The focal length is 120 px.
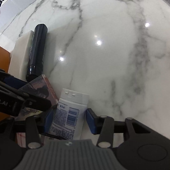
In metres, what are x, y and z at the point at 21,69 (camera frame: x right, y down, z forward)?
(-0.128, -0.031, 0.218)

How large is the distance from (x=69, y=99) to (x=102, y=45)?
0.112m

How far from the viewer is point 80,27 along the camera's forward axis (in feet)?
0.776

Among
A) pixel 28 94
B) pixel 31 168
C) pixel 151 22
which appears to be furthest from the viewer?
pixel 151 22

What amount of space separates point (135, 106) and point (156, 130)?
0.047 metres

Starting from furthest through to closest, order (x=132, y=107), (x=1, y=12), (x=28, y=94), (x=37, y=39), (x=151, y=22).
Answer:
1. (x=1, y=12)
2. (x=37, y=39)
3. (x=151, y=22)
4. (x=132, y=107)
5. (x=28, y=94)

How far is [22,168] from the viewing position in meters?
0.034

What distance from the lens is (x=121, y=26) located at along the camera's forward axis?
202mm

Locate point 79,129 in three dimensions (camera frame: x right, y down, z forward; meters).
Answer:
(-0.007, 0.059, 0.153)

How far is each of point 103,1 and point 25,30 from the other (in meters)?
0.255

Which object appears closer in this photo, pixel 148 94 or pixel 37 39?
pixel 148 94

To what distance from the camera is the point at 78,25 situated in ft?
0.792

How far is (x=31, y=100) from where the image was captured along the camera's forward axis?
0.461ft

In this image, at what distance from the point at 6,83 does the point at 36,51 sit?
86 mm

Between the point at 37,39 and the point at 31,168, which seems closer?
the point at 31,168

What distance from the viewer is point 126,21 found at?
202 millimetres

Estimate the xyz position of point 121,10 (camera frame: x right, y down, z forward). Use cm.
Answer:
(8.4, -15.8, 21.4)

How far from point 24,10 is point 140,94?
0.527 metres

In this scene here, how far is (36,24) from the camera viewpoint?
1.013ft

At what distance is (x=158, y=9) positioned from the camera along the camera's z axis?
0.600 feet

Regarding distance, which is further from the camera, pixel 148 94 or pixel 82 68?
pixel 82 68

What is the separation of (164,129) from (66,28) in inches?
10.70

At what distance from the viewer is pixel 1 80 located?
162mm
